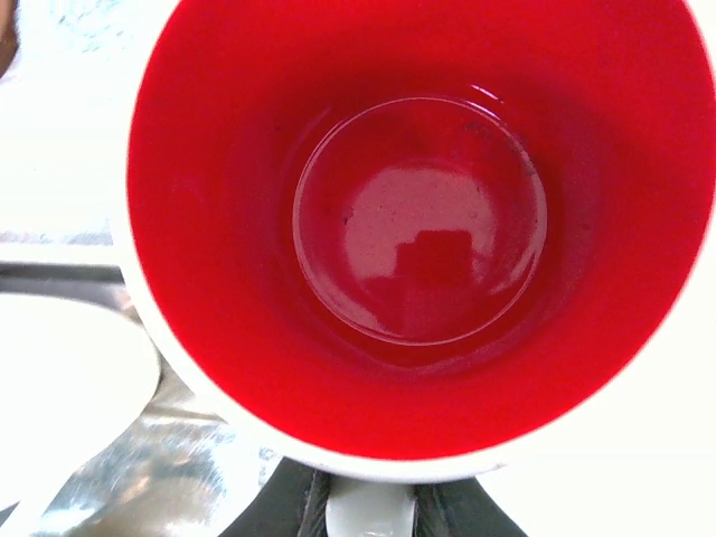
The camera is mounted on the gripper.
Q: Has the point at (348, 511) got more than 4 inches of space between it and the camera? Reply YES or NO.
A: NO
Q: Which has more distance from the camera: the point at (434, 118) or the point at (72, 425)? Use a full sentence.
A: For the point at (72, 425) versus the point at (434, 118), the deeper object is the point at (72, 425).
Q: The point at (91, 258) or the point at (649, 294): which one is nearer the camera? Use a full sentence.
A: Of the point at (91, 258) and the point at (649, 294), the camera is closer to the point at (649, 294).
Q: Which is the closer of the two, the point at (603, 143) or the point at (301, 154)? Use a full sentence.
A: The nearer to the camera, of the point at (603, 143) and the point at (301, 154), is the point at (603, 143).
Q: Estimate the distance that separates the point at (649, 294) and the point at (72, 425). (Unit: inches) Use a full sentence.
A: Measured in 3D, the distance from the point at (649, 294) to the point at (72, 425) is 8.0 inches.
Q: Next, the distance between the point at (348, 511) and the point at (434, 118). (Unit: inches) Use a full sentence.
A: Going straight from the point at (348, 511) to the point at (434, 118) covers 4.0 inches.
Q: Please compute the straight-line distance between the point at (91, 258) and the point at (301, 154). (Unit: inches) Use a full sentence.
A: From the point at (91, 258) to the point at (301, 154) it is 6.8 inches.
